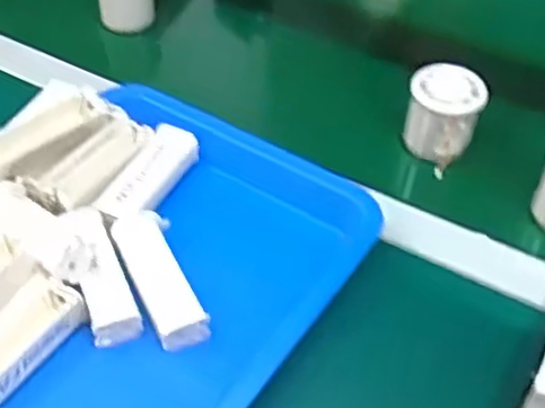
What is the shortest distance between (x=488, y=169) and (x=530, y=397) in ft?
1.079

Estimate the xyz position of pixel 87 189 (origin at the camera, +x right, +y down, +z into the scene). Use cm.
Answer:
(-13.9, -1.0, 54.7)

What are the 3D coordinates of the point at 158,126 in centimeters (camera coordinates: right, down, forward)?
(-9.4, -6.1, 60.3)

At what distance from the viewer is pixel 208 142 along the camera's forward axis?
607 mm

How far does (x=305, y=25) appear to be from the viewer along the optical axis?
3.994 ft

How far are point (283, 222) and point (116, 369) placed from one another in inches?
6.50

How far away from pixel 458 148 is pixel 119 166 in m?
0.276

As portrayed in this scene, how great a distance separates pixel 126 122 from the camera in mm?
595

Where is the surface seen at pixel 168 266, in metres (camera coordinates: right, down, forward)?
(-0.073, 0.044, 0.507)

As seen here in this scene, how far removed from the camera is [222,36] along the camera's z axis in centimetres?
125.5

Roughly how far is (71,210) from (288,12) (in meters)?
0.752

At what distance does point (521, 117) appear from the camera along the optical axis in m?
0.624

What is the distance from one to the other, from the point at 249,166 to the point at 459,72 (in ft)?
0.621

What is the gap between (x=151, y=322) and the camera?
1.591 ft

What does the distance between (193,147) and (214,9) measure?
693 mm

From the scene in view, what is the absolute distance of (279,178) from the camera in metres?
0.582

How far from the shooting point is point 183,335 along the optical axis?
47.7 cm

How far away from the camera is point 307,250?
538 millimetres
